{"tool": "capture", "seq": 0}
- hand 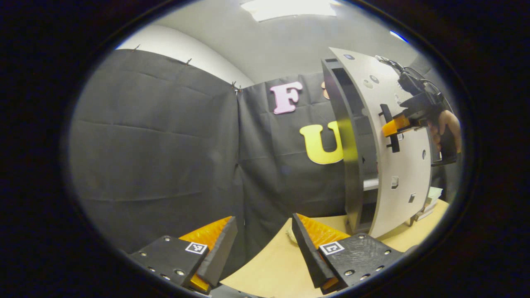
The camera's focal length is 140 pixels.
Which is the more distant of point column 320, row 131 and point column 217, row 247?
Point column 320, row 131.
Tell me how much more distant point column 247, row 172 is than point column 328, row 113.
About 0.179 m.
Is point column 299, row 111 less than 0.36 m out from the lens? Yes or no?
No.
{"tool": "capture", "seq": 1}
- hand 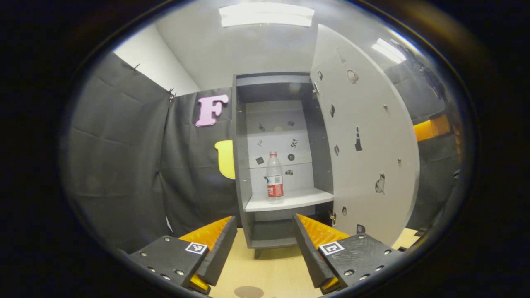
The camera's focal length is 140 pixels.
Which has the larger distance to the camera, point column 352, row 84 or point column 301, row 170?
Point column 301, row 170.
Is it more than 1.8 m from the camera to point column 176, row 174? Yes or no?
No.
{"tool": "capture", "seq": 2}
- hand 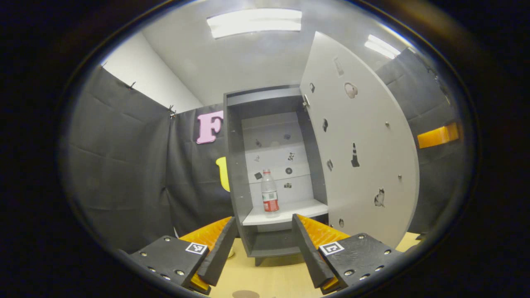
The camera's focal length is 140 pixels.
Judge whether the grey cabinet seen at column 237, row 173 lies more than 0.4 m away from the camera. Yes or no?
Yes.
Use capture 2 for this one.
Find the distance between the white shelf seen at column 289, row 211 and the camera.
About 0.565 m.
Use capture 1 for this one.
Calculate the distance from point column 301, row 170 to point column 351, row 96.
About 0.556 m.
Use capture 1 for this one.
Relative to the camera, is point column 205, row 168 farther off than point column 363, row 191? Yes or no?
Yes.
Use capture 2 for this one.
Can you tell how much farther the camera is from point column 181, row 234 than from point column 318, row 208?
About 0.277 m.
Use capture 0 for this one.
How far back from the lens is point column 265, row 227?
About 0.776 m.
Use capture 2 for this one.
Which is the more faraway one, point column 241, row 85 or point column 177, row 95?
Point column 241, row 85.
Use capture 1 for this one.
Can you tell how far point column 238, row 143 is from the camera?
About 0.500 m.
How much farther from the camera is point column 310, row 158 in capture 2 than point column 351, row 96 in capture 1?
0.413 m.
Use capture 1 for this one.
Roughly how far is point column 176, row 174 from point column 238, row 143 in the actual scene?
About 0.724 m.
